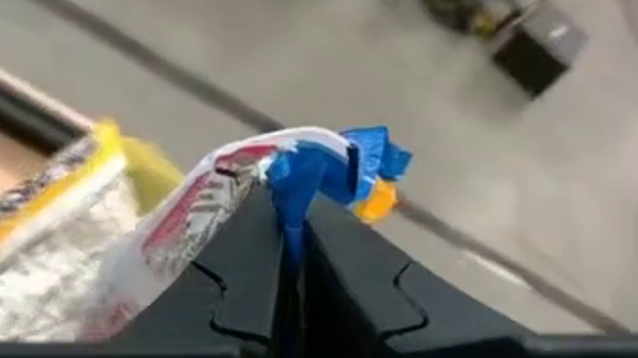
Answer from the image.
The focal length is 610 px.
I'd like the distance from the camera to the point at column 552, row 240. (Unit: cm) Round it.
~231 cm
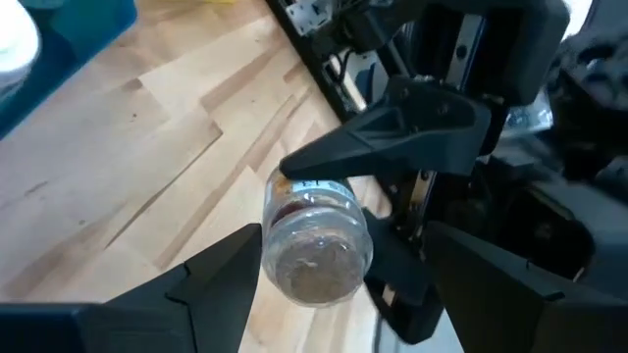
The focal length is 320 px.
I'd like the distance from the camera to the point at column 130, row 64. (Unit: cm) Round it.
~28 cm
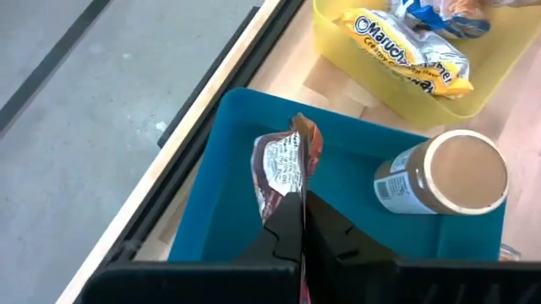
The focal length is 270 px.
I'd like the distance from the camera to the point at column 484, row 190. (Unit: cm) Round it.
~18 cm
